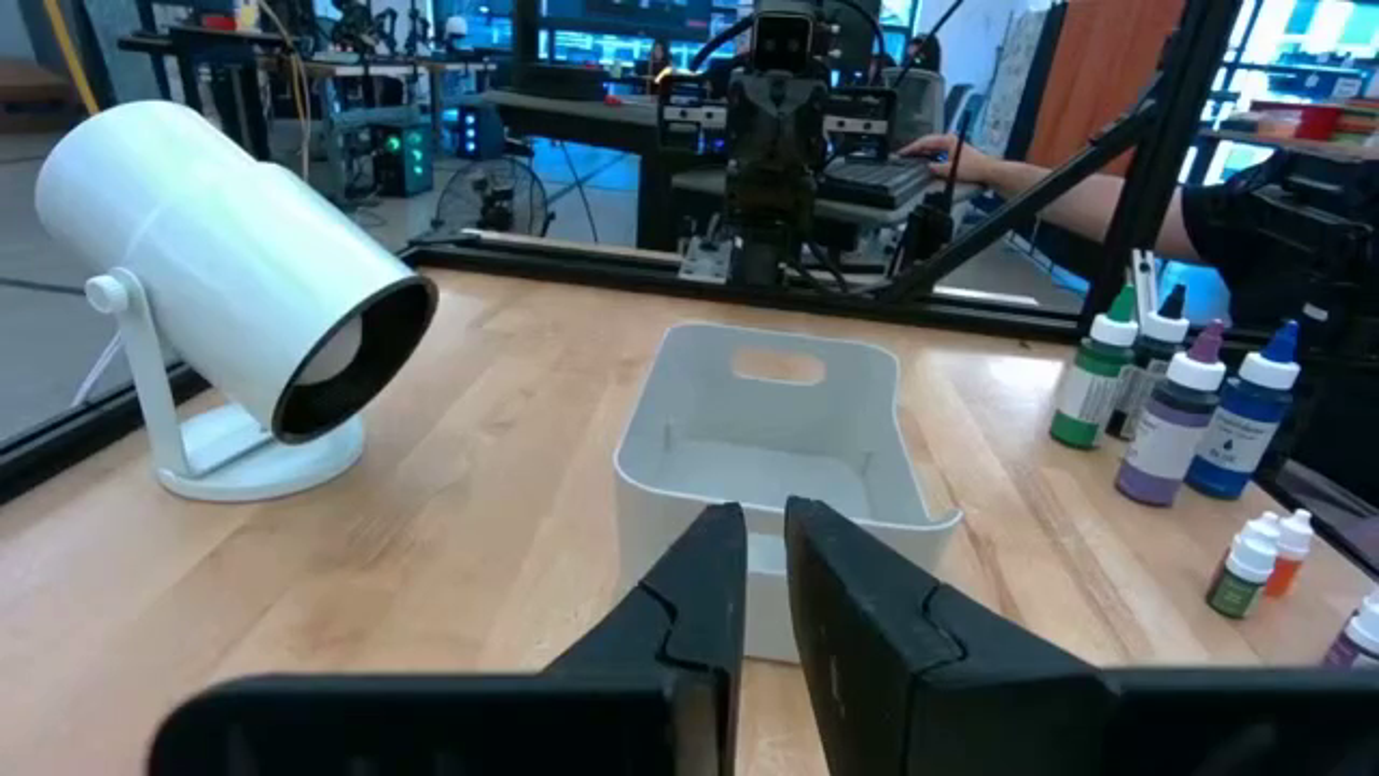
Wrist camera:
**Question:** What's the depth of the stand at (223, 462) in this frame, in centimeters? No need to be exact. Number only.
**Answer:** 37

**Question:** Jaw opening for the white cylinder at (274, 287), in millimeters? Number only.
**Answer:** 100

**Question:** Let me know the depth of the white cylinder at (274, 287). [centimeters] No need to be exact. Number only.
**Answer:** 31

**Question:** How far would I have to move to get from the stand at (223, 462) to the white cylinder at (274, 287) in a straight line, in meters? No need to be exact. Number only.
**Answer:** 0.12

